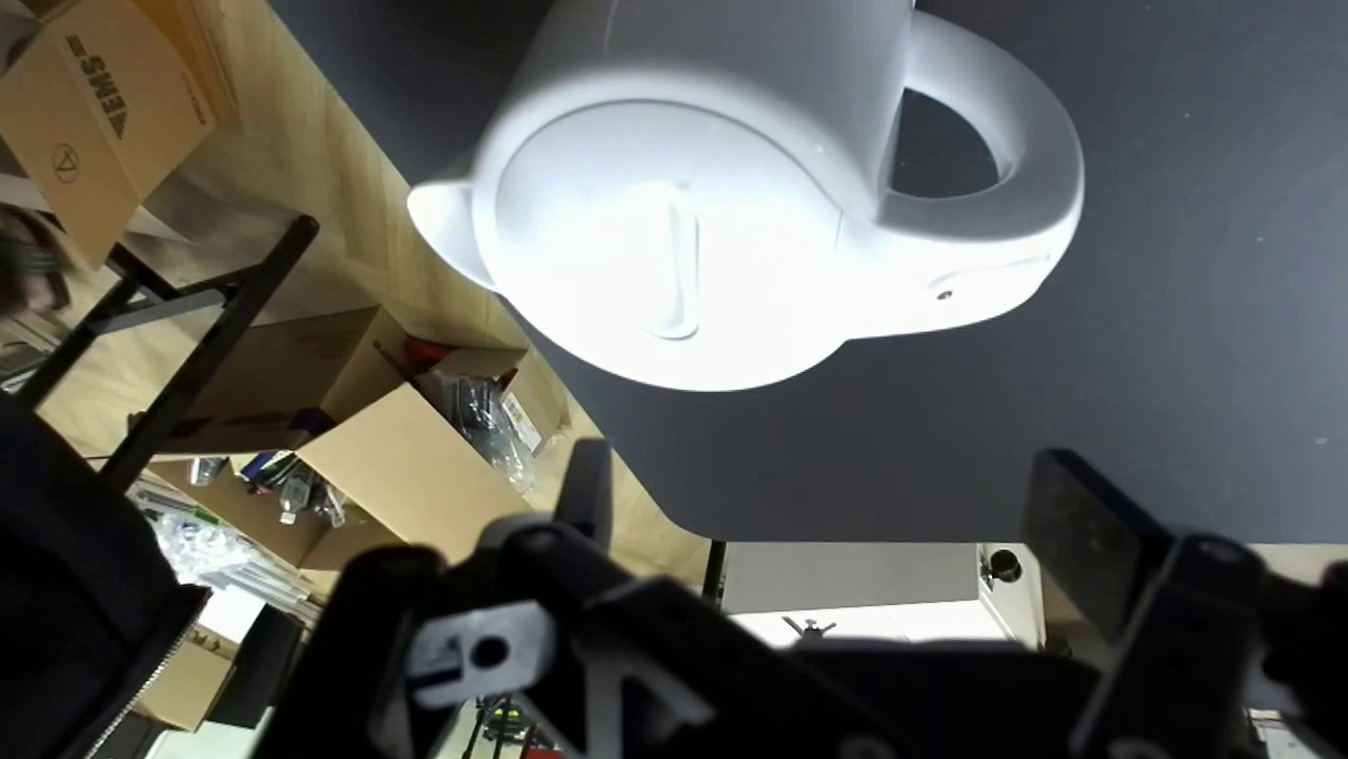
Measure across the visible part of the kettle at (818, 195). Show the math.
Real span ~ 19.5 cm
Edge pixels: (409, 195), (1083, 195)
Span in the image = 1083 - 409 = 674 px
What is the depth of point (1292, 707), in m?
0.115
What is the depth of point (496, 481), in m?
1.839
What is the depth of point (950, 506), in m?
0.622
